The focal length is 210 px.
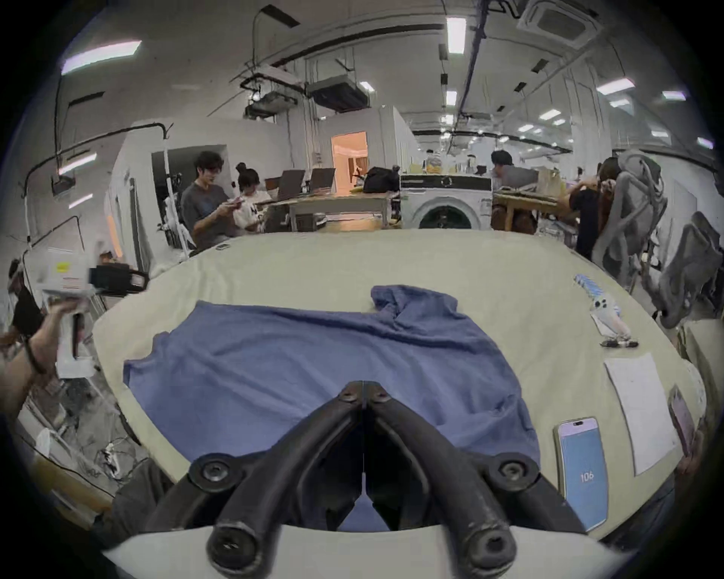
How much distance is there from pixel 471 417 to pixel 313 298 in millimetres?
373

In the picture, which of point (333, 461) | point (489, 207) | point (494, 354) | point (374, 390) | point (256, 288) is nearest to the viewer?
point (333, 461)

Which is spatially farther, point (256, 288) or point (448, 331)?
point (256, 288)

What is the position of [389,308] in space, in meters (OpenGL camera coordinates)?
(0.047, -0.032, -0.361)

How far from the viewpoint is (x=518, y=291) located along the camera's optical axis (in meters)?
0.395

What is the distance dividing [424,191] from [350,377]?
1210mm

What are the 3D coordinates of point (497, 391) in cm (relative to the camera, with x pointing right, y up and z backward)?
(15.8, -11.8, -20.0)

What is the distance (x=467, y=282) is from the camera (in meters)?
0.457

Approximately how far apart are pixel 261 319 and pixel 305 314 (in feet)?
0.299

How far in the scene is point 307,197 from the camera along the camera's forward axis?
4.464 ft

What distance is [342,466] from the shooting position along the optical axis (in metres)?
0.068

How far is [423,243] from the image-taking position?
29.21 inches

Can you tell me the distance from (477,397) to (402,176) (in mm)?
1267

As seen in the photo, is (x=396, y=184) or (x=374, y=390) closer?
(x=374, y=390)

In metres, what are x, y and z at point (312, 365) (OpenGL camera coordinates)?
(-0.066, -0.102, -0.273)

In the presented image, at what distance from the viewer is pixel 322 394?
0.234 metres

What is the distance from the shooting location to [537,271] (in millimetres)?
472

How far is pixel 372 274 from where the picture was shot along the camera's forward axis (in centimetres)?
53.7

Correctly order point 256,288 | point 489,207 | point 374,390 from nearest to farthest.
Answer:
1. point 374,390
2. point 256,288
3. point 489,207

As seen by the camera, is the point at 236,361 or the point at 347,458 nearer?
the point at 347,458

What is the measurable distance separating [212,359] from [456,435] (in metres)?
0.344

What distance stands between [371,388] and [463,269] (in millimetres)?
509

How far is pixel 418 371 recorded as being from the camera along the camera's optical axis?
0.811ft
